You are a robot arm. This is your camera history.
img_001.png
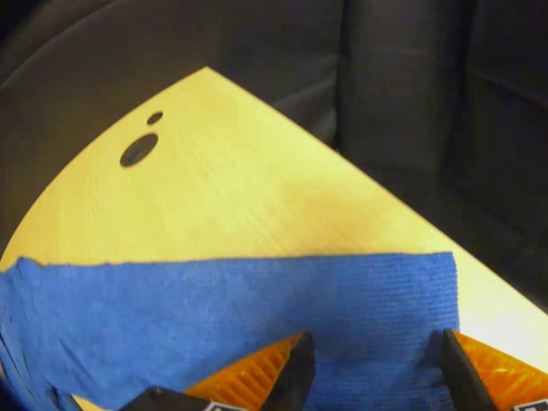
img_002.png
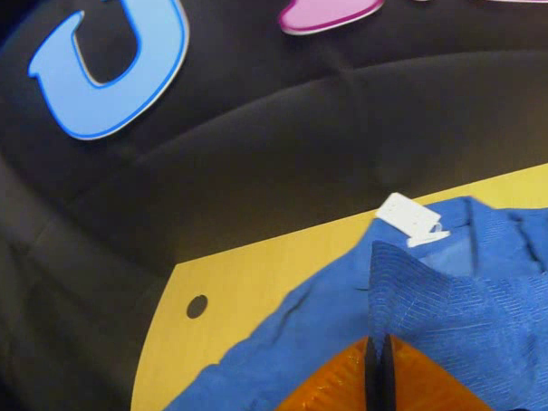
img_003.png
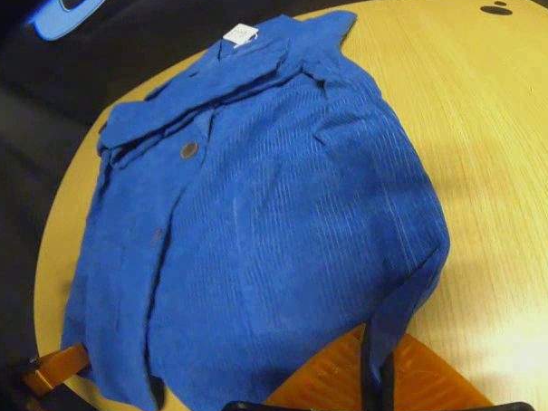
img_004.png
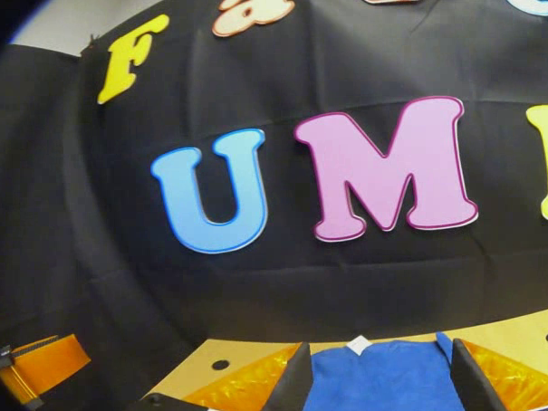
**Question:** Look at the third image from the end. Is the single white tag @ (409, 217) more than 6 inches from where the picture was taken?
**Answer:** yes

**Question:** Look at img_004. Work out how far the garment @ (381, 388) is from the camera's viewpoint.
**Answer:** That's 17.3 inches.

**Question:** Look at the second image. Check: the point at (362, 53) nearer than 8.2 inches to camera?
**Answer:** no

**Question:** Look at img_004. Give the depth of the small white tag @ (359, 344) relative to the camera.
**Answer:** 24.9 inches from the camera.

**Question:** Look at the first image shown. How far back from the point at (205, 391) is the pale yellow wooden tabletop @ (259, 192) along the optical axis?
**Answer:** 5.5 inches farther.

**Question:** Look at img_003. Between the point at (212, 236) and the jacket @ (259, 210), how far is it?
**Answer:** It comes to 2.0 inches.

